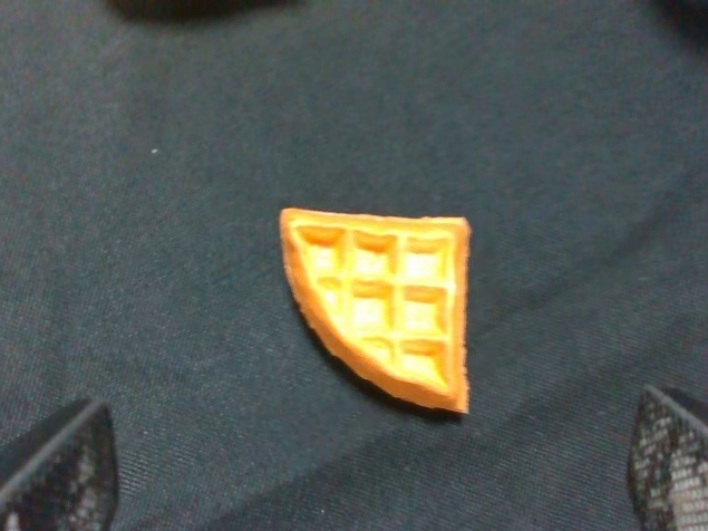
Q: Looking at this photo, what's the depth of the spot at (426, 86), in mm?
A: About 329 millimeters.
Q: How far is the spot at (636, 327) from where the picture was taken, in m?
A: About 0.316 meters.
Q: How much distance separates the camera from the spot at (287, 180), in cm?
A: About 32.1 centimeters.
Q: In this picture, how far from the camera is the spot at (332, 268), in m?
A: About 0.284 meters.
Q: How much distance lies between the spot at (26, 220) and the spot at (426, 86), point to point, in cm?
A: About 19.6 centimeters.
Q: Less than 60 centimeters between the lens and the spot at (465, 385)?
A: Yes.
